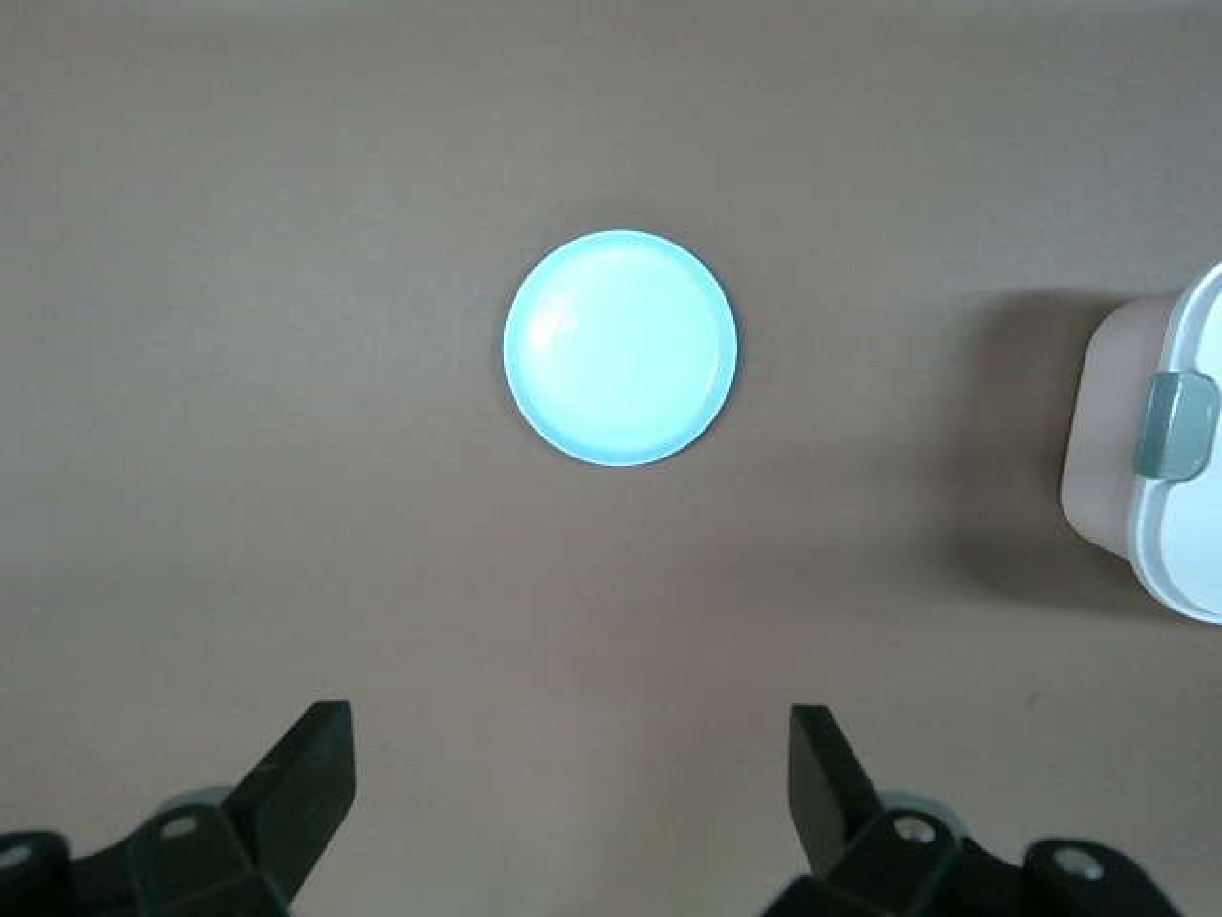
[request] Do you know how wide the light blue plate at <621, 342> is (cm)? Leave out the unit.
[reply] 18.5
[request] Find the depth of the light blue plate at <621, 342>. (in cm) Leave out the unit.
[reply] 60.0
